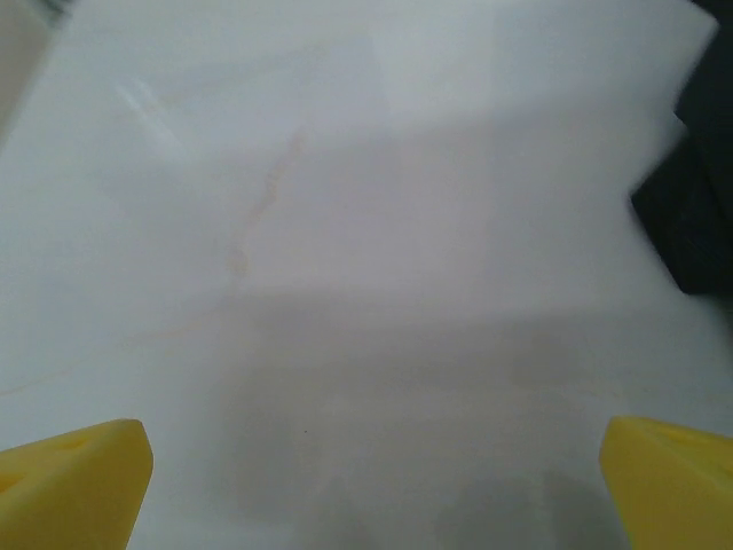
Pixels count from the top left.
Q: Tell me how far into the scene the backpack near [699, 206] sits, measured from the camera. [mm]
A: About 143 mm.
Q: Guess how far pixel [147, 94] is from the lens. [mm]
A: About 271 mm.
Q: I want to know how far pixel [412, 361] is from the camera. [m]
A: About 0.157 m.
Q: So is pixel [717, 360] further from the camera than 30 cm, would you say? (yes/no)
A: No.
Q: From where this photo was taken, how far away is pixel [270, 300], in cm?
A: About 18.2 cm.
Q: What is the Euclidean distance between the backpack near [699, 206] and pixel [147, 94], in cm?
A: About 28.6 cm.
